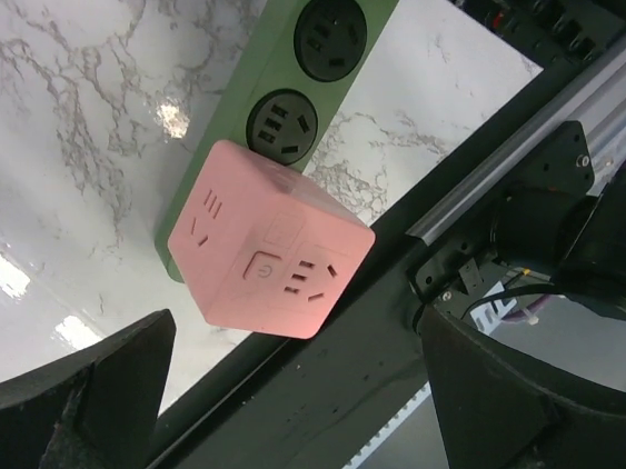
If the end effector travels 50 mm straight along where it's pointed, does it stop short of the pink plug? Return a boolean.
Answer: false
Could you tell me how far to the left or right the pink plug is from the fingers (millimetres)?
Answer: left by 10
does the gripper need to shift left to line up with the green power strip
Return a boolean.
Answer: true
